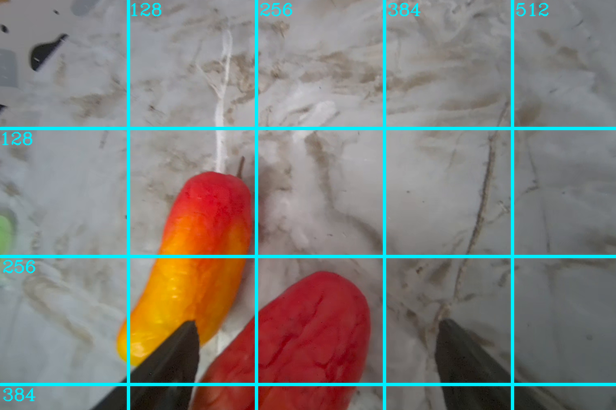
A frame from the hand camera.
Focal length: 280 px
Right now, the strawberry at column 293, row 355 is one centimetre from the gripper tips.
